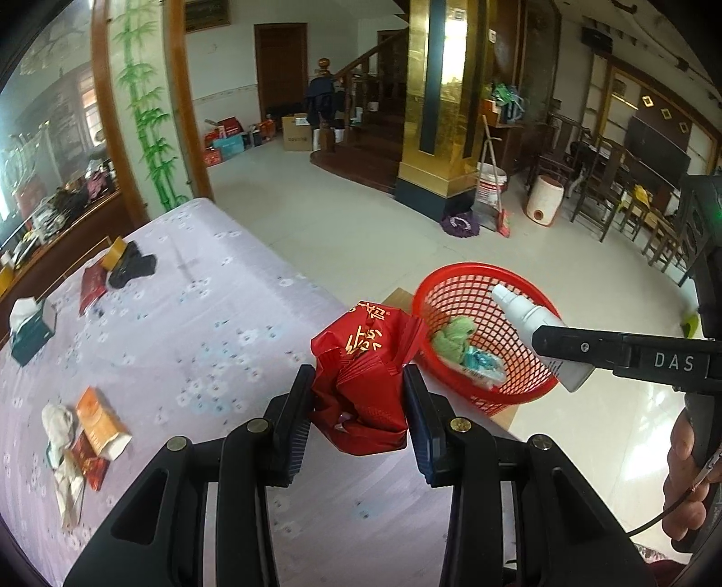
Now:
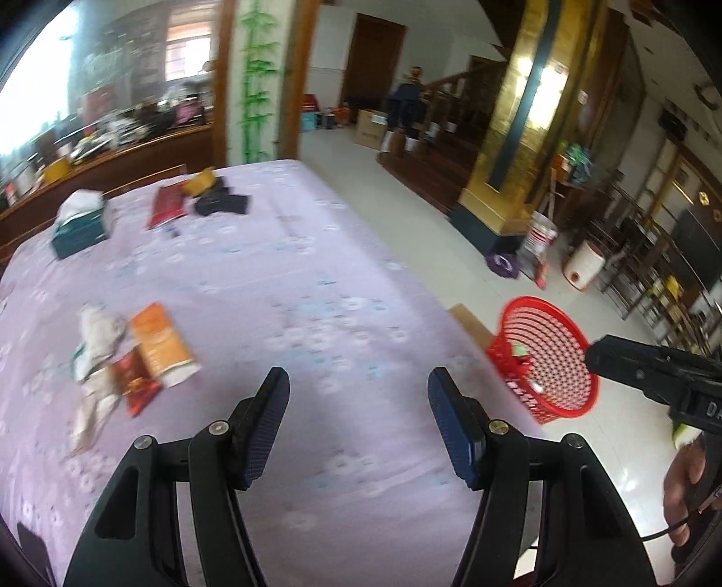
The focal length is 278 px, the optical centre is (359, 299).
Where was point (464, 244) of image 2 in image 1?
[416, 216]
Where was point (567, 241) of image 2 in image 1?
[523, 182]
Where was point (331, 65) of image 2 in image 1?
[244, 82]
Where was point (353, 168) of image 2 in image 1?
[289, 177]
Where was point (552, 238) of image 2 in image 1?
[502, 183]
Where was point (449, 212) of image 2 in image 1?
[392, 190]
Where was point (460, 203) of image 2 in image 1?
[400, 178]
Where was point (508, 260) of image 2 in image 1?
[465, 218]
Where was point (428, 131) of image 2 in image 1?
[354, 117]
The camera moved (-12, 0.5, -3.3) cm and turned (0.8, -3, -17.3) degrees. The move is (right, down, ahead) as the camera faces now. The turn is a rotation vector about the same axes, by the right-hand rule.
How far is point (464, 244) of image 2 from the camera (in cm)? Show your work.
Match in image 1: (416, 216)
Lens distortion: too large to triangulate
Estimated depth ≈ 198.7 cm
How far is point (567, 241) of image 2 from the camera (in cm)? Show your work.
Match in image 1: (523, 182)
Lens distortion: too large to triangulate
Estimated depth ≈ 263.4 cm
